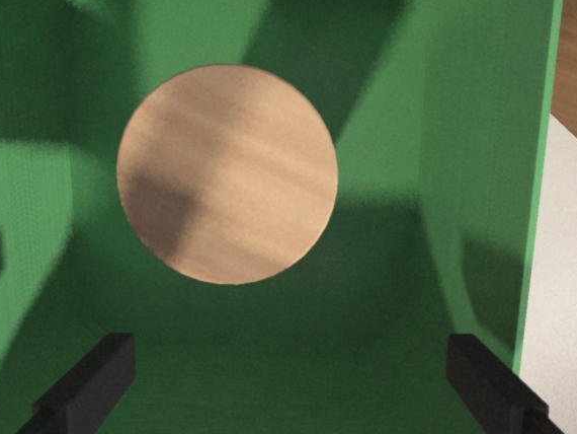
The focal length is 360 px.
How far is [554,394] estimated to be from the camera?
195mm

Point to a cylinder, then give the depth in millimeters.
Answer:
(227,173), 90 millimeters

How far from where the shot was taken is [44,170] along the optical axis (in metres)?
0.154

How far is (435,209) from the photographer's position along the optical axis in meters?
0.151

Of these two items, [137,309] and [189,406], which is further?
[137,309]

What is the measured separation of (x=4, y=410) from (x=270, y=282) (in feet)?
0.358

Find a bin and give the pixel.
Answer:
[388, 254]

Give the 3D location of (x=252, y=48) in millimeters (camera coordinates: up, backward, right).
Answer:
(77, -162, -16)

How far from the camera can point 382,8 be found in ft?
0.522

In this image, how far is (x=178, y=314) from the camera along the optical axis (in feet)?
0.605

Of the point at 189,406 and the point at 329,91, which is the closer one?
the point at 189,406

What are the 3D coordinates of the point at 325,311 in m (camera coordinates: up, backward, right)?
(-0.048, -0.184, 0.019)

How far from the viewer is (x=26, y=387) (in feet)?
0.448

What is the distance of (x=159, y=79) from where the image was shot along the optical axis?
0.541ft

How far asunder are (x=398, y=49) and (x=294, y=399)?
0.158 m

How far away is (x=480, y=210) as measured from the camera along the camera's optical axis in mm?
116

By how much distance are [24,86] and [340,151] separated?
5.23 inches

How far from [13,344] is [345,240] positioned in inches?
5.60
